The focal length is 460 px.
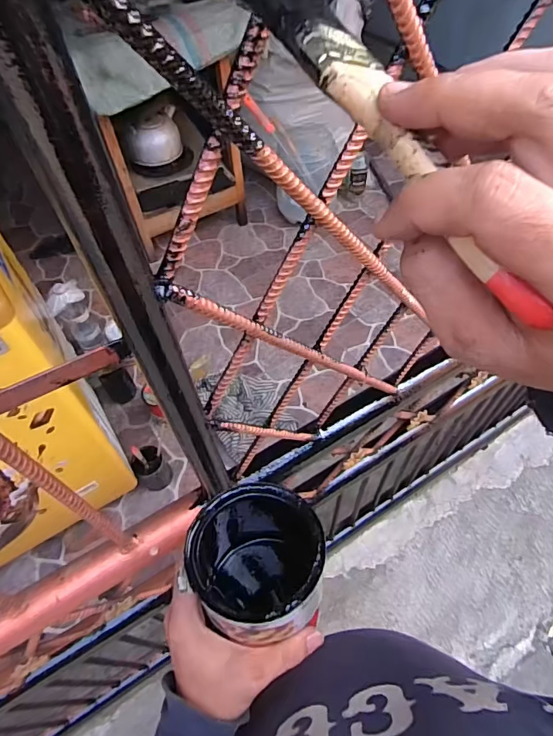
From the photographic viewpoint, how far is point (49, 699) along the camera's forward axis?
1.09 m

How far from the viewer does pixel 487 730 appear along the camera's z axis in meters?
0.25

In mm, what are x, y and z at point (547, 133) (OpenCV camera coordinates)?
(73, -64, 125)

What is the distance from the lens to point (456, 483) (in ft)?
4.62

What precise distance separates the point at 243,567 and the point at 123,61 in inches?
54.09

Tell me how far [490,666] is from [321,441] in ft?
3.87

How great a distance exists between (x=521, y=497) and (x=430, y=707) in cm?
134.2

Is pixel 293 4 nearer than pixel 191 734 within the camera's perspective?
Yes

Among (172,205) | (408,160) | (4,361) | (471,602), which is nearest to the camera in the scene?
(408,160)

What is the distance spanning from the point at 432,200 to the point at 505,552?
1527 mm

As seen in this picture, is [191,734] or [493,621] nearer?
[191,734]

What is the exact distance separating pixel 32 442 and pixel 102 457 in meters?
0.21

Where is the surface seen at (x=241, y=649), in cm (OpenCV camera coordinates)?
(-2.6, 20.9, 34.3)

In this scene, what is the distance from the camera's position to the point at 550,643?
4.536ft

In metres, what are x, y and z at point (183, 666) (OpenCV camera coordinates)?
(-0.069, 0.220, 0.342)

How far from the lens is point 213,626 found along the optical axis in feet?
1.14

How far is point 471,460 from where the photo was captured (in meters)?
1.41

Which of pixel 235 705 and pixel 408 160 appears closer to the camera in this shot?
pixel 408 160

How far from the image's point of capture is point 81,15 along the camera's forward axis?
126.9 cm

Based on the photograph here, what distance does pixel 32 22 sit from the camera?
0.519 ft

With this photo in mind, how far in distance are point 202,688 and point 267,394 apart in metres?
1.17

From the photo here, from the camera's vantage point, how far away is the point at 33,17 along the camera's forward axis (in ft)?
0.52

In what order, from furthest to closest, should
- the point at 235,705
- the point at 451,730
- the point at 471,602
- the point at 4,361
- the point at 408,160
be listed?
the point at 471,602
the point at 4,361
the point at 235,705
the point at 451,730
the point at 408,160
